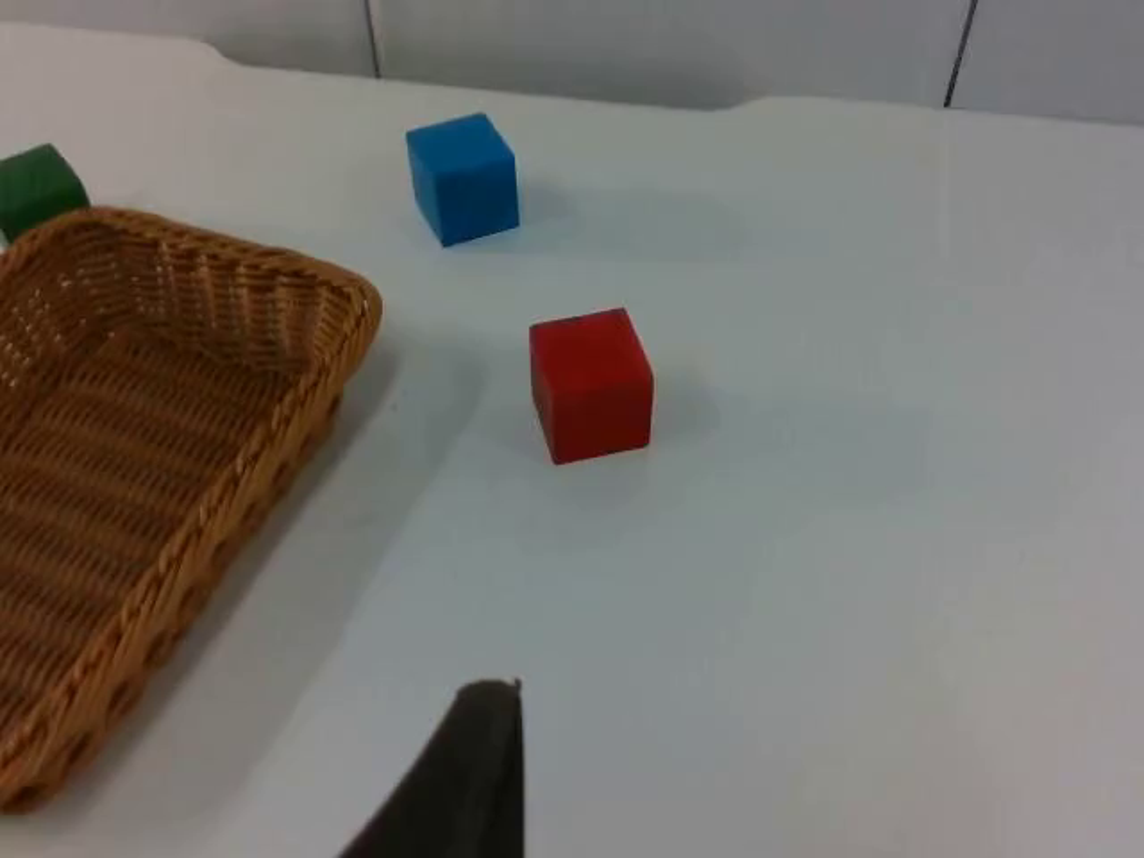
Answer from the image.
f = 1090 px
Across the image, toward the blue cube at [462, 165], which way does the wicker basket at [176, 358] need to go? Left or right?
1: left
2: right
Answer: 2
Which way, left or right, should the green cube at [42, 186] be dragged across the image to reach the blue cube at [462, 165]?
1: right
2: left
Answer: 1
Assuming the blue cube at [462, 165] stays put, should the red cube at [594, 385] be carried down or up in the picture to reach it?
1: down
2: up
Answer: 2
Against the green cube at [42, 186], is the red cube at [594, 385] down or up in the picture?
1: up
2: down
Answer: 2
Which way does the blue cube at [462, 165] have to go in the picture to reach the wicker basket at [176, 358]? Up or down?
1: up
2: down
Answer: 2
